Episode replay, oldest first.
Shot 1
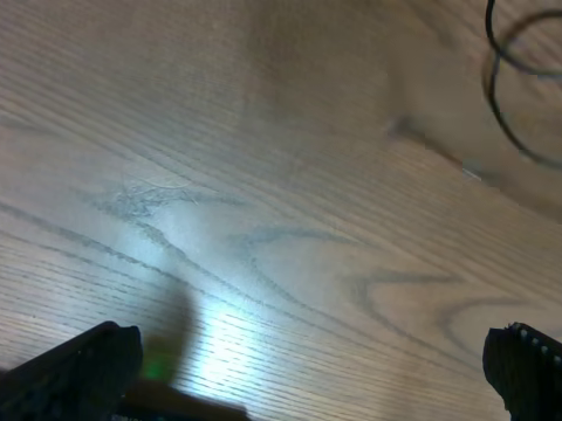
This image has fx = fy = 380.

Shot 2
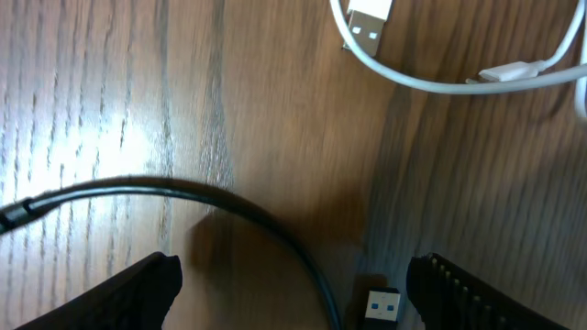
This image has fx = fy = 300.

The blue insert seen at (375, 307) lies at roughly 11.9 centimeters from the camera.
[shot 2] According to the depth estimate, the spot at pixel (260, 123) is 10.6 centimeters from the camera.
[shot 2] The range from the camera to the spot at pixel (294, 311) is 11.7 centimeters.
